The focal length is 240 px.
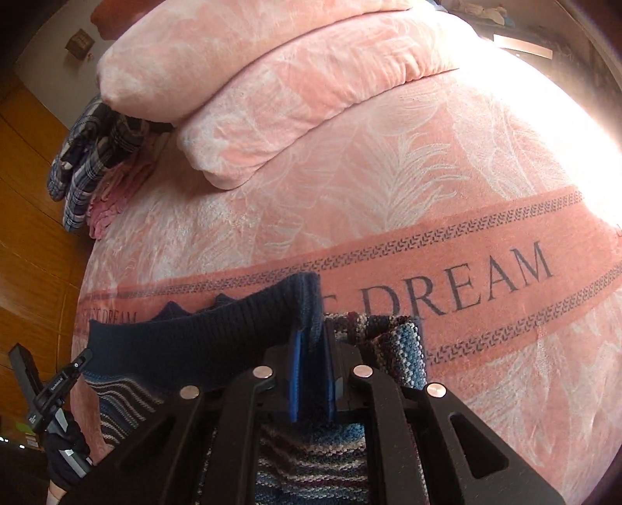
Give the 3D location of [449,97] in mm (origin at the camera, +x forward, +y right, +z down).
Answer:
(286, 238, -288)

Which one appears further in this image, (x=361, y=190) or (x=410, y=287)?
(x=361, y=190)

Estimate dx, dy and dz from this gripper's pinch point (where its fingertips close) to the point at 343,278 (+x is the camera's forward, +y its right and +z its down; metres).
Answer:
(0.112, 0.031, -0.022)

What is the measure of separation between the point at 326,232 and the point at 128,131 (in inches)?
25.56

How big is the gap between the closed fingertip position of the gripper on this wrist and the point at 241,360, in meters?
0.078

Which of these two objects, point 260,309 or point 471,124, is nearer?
point 260,309

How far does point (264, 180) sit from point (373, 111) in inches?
8.55

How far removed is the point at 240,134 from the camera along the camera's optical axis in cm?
28.9

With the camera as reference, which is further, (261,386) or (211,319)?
(211,319)

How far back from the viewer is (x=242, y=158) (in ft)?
1.039

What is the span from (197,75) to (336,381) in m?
0.357

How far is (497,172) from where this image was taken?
21.2 centimetres

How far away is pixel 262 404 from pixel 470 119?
415 mm

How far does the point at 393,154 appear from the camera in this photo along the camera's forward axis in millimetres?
279

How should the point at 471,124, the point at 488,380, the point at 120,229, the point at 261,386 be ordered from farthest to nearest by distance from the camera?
the point at 120,229
the point at 471,124
the point at 488,380
the point at 261,386

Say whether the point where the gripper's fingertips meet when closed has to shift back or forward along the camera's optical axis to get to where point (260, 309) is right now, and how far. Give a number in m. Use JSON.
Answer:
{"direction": "forward", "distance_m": 0.027}

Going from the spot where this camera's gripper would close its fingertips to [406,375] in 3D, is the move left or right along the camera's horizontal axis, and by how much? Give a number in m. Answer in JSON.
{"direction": "right", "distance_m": 0.057}

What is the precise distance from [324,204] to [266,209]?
0.282ft

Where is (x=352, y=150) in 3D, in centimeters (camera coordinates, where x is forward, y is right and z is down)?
(30.9, 5.8, -16.2)

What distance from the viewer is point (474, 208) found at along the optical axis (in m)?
0.210

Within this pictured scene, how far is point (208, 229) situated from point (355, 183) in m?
0.229

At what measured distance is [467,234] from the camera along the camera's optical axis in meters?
0.204

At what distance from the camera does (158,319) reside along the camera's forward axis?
0.988ft

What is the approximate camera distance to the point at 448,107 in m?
0.279

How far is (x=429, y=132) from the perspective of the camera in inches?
10.73

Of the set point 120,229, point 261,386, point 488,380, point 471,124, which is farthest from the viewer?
point 120,229

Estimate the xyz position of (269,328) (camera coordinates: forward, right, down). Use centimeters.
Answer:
(15.6, -2.8, 4.3)
